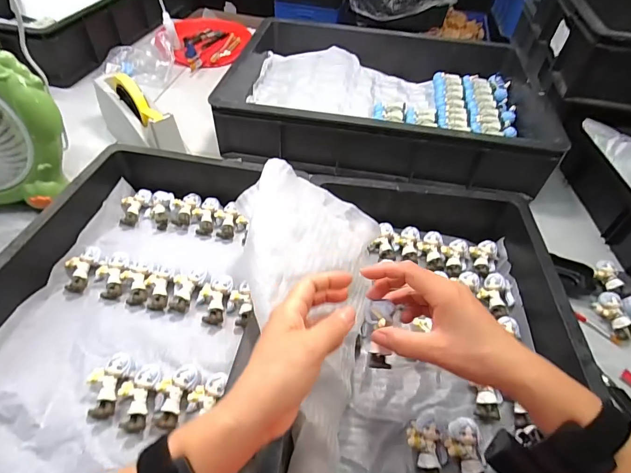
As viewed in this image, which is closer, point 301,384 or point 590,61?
point 301,384

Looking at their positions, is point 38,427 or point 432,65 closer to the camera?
point 38,427

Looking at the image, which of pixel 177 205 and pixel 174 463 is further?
pixel 177 205

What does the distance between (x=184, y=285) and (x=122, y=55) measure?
677mm

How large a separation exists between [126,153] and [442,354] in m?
0.504

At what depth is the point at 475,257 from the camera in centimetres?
53.6

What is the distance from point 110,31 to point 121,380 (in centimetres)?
86.2

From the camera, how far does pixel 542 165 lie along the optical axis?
555 millimetres

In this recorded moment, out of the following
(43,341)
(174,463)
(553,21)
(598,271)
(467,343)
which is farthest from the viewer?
(553,21)

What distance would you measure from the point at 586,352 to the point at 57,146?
2.276 feet

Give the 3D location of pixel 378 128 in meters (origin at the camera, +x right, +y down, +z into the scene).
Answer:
(0.102, -0.174, 0.593)

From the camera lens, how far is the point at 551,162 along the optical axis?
545mm

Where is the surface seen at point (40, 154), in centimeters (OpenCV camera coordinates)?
(-37.8, -11.2, 50.9)

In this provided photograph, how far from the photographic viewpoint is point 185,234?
21.45 inches

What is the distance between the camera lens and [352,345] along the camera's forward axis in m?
0.412

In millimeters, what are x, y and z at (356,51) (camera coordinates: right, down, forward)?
(94, -423, 840)

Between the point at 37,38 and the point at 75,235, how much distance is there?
20.02 inches

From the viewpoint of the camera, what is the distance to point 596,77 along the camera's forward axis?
1.944 ft

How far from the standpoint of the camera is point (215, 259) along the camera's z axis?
0.520 metres

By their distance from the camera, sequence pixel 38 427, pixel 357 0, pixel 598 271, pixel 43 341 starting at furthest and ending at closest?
pixel 357 0, pixel 598 271, pixel 43 341, pixel 38 427

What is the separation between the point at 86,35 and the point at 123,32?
0.404ft

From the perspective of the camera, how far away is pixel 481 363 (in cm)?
27.7

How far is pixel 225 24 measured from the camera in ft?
3.319
